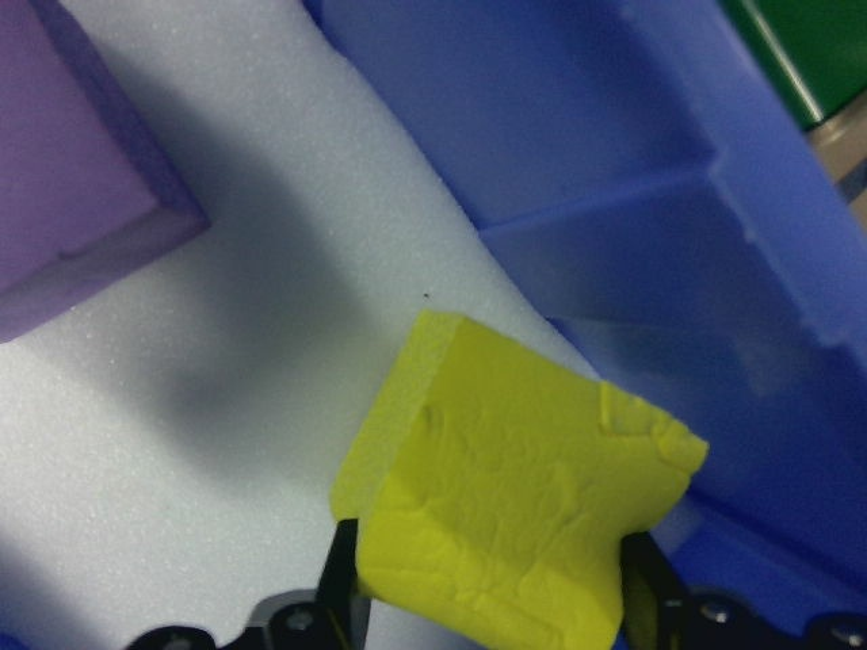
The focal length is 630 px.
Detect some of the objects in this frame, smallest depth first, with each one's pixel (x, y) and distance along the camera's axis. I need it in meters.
- blue plastic bin: [630, 165]; 0.095 m
- purple foam block: [88, 197]; 0.107 m
- white foam sheet: [174, 442]; 0.170 m

